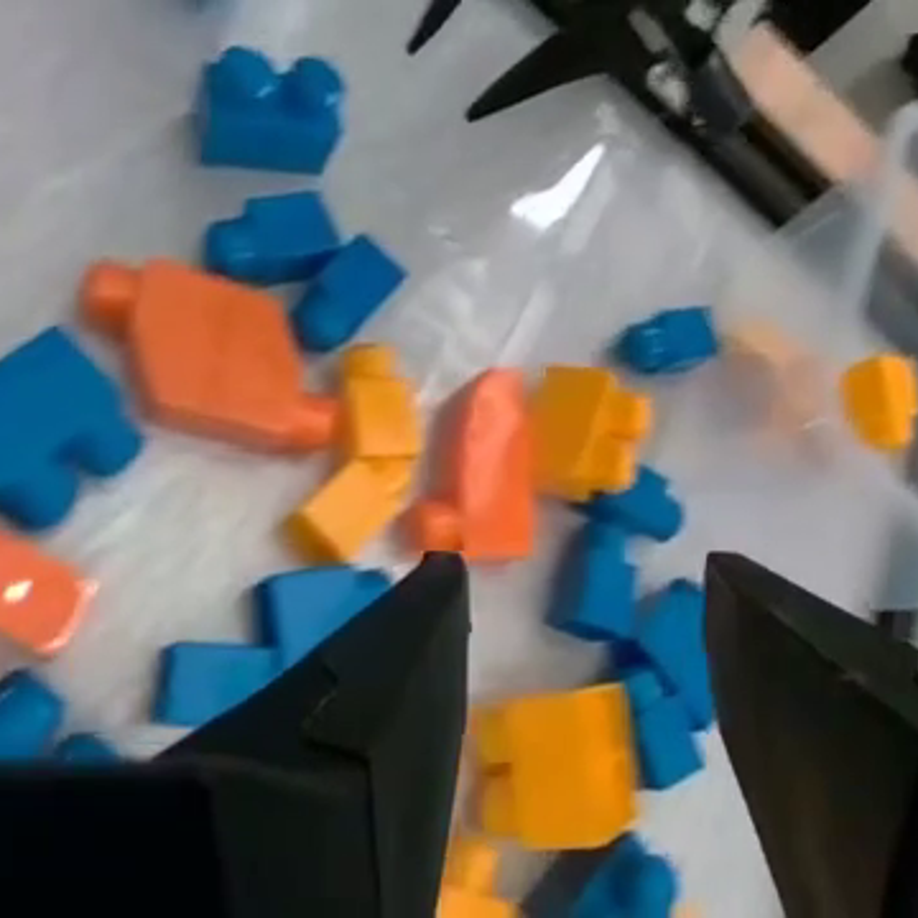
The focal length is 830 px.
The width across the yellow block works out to 73 mm.
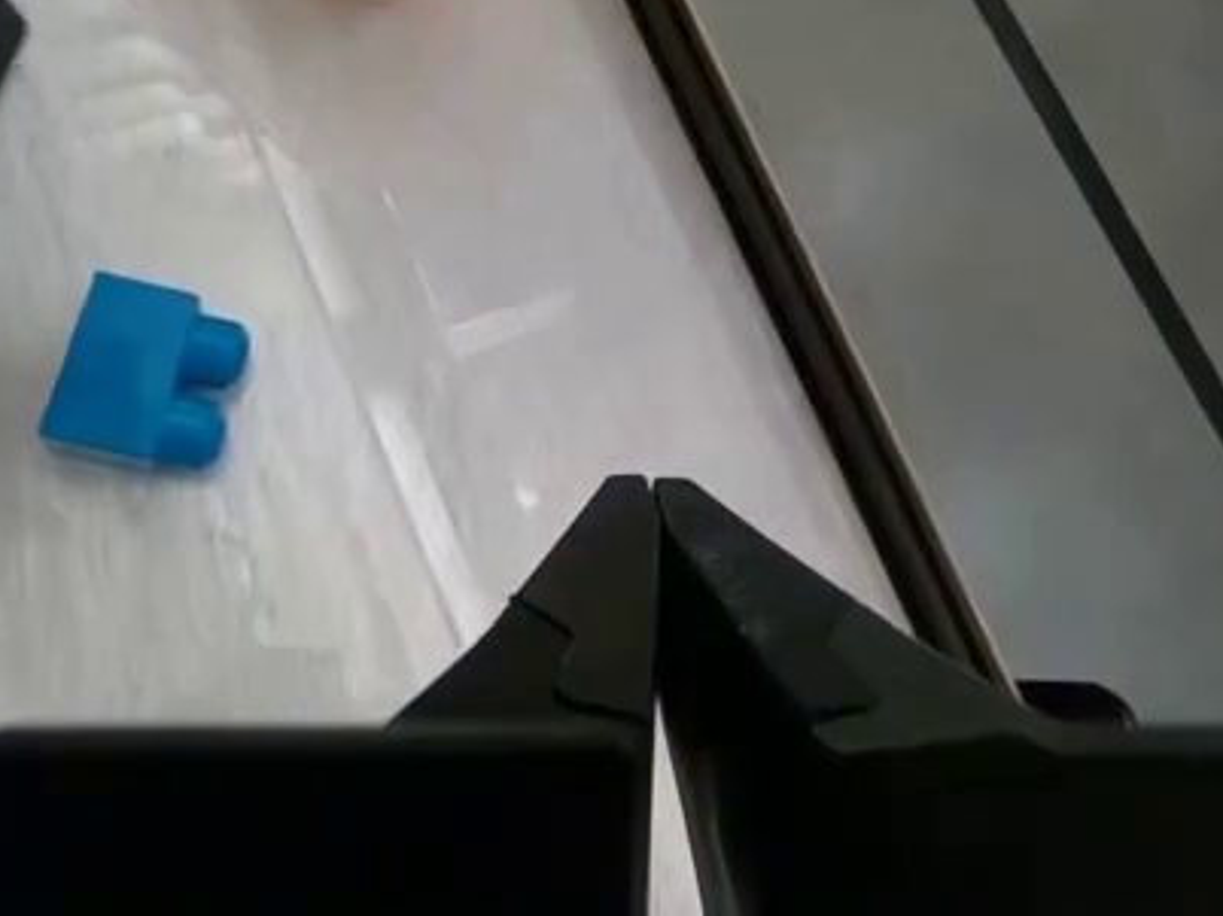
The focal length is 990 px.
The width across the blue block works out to 62 mm.
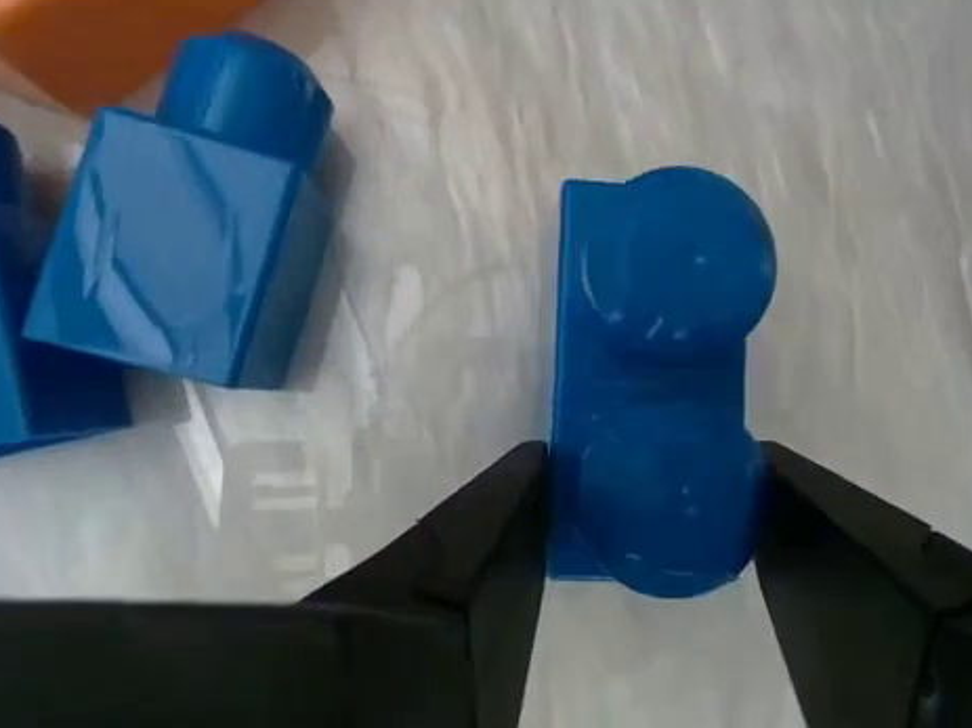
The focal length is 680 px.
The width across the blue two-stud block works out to 28 mm.
